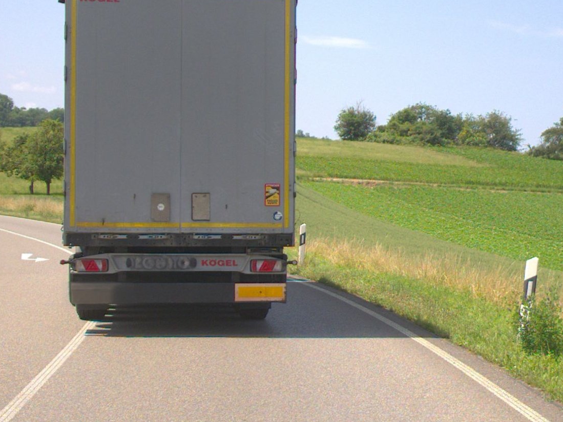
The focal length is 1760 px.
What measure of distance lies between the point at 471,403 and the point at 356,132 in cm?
605

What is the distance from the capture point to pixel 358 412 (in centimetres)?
1282

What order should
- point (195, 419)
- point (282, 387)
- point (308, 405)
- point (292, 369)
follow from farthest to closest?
1. point (292, 369)
2. point (282, 387)
3. point (308, 405)
4. point (195, 419)

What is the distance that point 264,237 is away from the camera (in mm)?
18932

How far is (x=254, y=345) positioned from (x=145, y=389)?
4.37 m

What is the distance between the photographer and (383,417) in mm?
12452

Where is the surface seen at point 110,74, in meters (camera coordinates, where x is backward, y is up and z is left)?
(-18.70, 1.44, 1.81)

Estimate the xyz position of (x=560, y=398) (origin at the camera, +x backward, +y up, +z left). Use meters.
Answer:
(-13.65, -1.46, -2.18)

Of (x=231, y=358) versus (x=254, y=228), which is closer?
(x=231, y=358)

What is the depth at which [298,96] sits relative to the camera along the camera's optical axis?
18479mm

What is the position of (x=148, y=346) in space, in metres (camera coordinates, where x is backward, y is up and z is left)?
(-18.06, -1.39, 1.37)

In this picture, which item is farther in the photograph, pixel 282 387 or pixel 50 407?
pixel 282 387

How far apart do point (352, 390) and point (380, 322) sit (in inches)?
300

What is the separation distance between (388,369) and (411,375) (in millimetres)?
515

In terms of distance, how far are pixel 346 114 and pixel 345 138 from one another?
25cm

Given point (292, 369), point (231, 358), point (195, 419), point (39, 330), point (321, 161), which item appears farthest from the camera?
point (39, 330)

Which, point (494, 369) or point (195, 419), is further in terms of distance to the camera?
point (494, 369)

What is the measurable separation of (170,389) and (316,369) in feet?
6.53

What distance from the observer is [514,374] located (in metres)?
15.6

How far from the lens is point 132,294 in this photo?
1891cm

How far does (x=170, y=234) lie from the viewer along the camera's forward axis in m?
18.8

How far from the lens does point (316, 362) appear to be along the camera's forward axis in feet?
53.8

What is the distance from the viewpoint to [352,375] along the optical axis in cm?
1545
